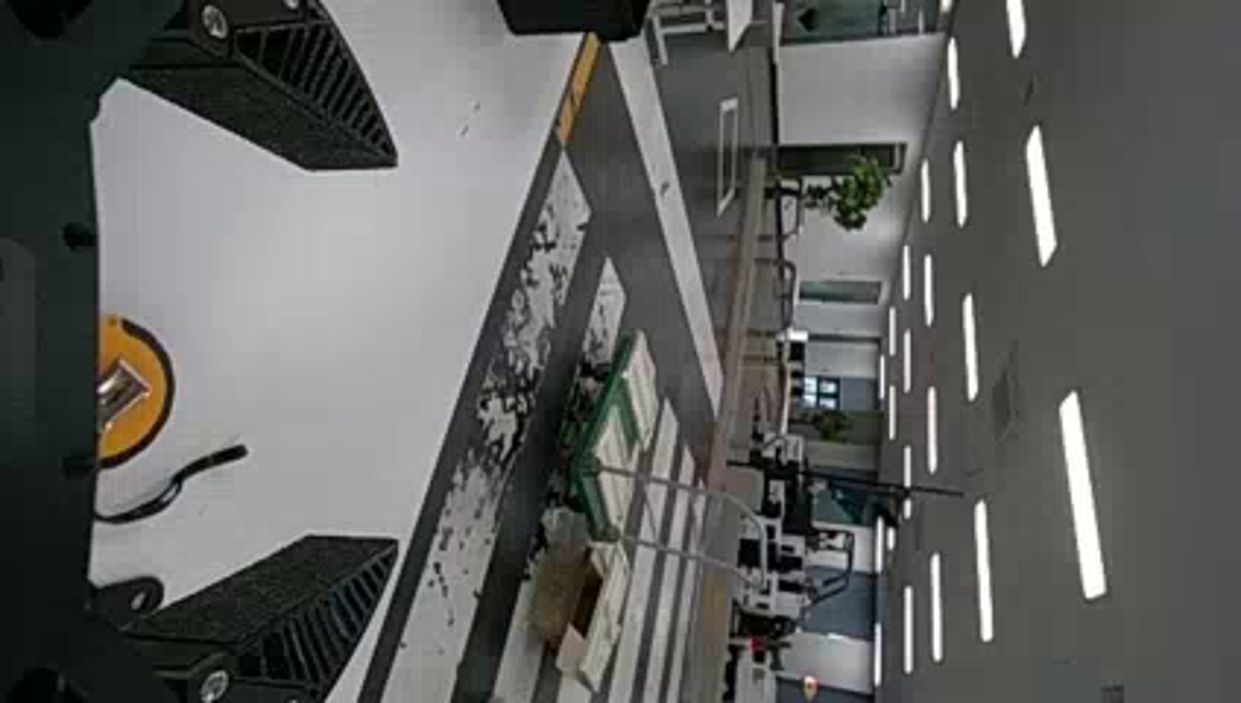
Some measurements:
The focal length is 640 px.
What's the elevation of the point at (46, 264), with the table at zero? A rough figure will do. Its height is 10 in.
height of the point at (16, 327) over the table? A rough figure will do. Its height is 10 in.
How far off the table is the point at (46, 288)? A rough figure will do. It's 10 in up.
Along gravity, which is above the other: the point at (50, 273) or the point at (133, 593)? The point at (50, 273) is higher.
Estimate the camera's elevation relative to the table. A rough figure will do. The camera is at 14 in.
